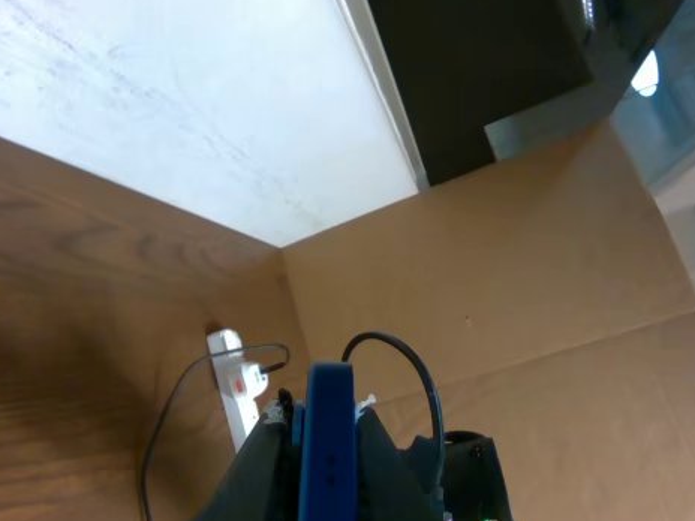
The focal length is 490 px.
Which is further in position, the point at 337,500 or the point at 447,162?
the point at 447,162

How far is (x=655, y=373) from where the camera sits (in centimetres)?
91.6

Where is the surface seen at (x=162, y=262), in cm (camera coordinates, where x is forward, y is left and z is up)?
(68.0, 26.4, -0.3)

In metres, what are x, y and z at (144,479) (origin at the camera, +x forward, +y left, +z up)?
(0.501, 0.215, -0.232)

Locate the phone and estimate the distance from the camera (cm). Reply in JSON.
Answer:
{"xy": [330, 440], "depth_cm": 7.6}

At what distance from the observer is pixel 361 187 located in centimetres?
96.6

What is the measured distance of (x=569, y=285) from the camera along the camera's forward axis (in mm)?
982

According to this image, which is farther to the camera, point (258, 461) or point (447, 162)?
point (447, 162)

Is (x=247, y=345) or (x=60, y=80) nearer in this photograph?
(x=60, y=80)

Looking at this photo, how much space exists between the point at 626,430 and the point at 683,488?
0.407ft

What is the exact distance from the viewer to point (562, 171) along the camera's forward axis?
3.323 ft

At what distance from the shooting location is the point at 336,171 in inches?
33.44

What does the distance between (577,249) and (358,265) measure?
0.455 meters

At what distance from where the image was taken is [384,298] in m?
1.097

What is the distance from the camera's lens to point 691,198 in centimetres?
284.3

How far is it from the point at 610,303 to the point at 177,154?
0.828 metres

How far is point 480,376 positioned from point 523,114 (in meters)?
0.543

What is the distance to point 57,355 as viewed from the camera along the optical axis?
17.69 inches
